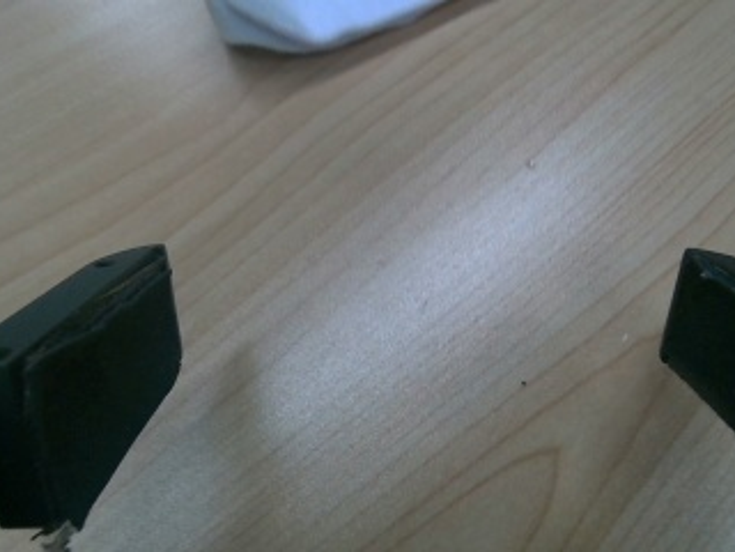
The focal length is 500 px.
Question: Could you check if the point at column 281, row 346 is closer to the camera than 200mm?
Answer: yep

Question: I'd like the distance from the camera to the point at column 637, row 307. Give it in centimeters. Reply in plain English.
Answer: The range from the camera to the point at column 637, row 307 is 11.7cm.

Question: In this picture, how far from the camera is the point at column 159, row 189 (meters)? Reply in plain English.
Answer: The z-distance from the camera to the point at column 159, row 189 is 0.139m.

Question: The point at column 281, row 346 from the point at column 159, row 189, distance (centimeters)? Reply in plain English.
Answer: The direct distance between the point at column 281, row 346 and the point at column 159, row 189 works out to 5.8cm.

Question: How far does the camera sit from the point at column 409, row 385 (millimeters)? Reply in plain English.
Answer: The distance between the lens and the point at column 409, row 385 is 113mm.

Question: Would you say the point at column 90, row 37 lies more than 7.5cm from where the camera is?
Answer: yep

